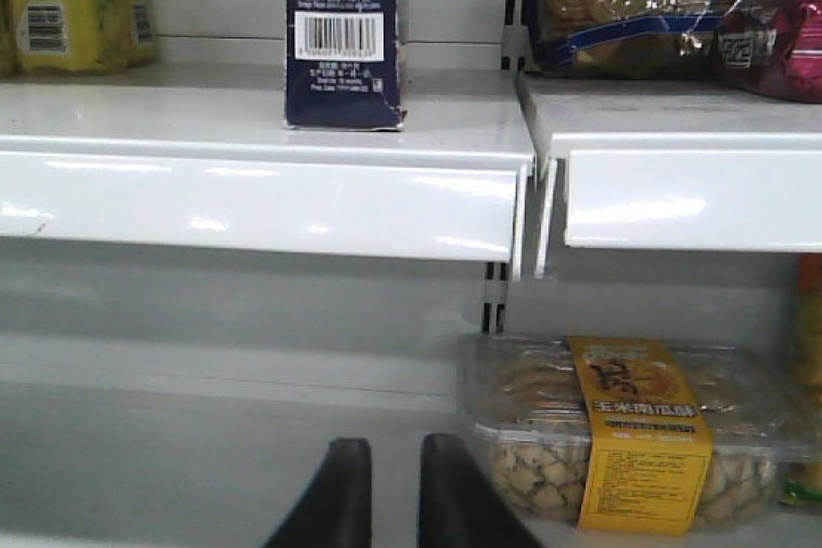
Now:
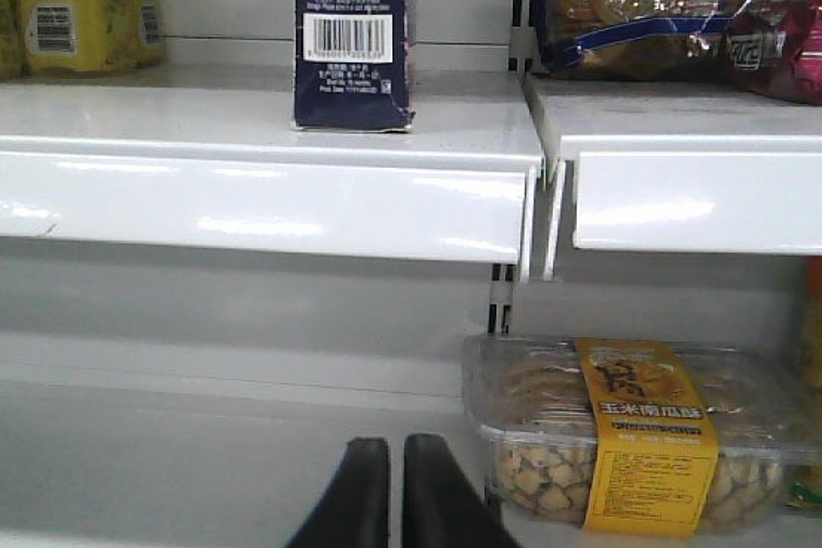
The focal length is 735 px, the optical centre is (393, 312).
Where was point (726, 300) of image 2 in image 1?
[719, 298]
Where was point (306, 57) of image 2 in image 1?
[297, 55]
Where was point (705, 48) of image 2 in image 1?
[697, 46]
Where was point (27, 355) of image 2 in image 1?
[20, 356]
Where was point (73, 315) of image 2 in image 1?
[66, 315]
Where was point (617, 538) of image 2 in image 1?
[611, 536]
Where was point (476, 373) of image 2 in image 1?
[470, 372]
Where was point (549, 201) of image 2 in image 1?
[540, 199]
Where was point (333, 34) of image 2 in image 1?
[324, 33]
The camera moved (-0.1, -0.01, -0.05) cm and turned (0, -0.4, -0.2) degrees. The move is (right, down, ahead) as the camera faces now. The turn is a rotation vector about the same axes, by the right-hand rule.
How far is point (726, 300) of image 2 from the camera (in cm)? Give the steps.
Match in image 1: (719, 298)
Lens distortion: small
Corrected for the turn = (719, 298) rotated by (0, 0.4, 0.2) degrees = (725, 299)
Disparity in x = 725 - 726 = -1 px, too small to triangulate
Depth by eye ≈ 59.4 cm
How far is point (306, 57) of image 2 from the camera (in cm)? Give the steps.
Match in image 1: (297, 55)
Lens distortion: small
Corrected for the turn = (297, 55) rotated by (0, 0.4, 0.2) degrees = (303, 55)
Disparity in x = 303 - 306 = -3 px, too small to triangulate
Depth by eye ≈ 26.0 cm
